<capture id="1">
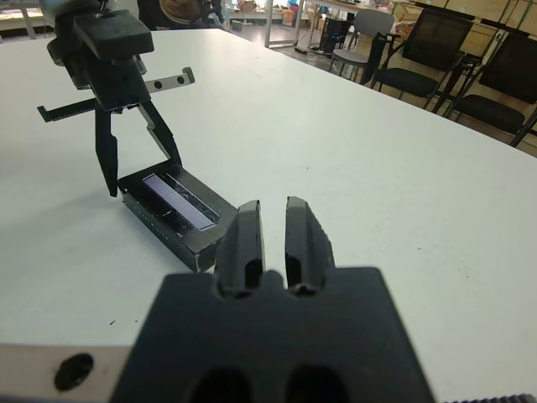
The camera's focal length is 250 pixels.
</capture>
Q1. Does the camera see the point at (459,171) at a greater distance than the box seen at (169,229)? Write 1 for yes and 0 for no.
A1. 1

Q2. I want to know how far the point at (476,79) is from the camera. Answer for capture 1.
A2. 197.8 cm.

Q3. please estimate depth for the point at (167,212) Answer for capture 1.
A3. 20.2 cm.

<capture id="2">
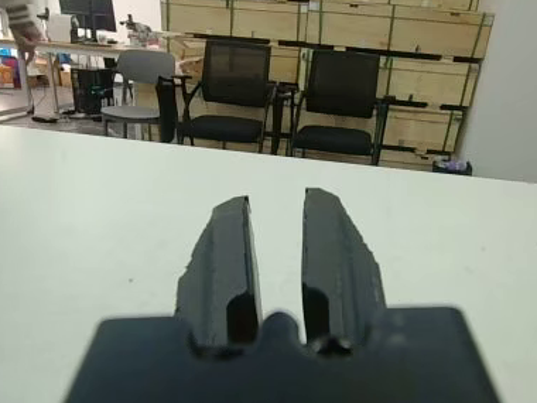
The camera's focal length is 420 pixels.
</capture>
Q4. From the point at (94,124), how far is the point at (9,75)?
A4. 120.1 cm.

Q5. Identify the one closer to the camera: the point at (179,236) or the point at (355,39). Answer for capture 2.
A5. The point at (179,236).

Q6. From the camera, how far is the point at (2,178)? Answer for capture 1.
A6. 23.3 cm.

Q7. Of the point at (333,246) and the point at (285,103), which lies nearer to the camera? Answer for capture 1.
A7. The point at (333,246).

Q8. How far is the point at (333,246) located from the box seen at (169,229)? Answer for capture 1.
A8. 14.1 cm.

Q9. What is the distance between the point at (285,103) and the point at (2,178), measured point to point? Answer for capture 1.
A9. 39.4 cm.

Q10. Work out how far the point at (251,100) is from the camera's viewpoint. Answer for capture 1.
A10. 44.3 cm.

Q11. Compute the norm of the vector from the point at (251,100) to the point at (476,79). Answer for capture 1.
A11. 243.5 cm.

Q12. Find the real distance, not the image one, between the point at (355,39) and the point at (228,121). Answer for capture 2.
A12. 97.6 cm.

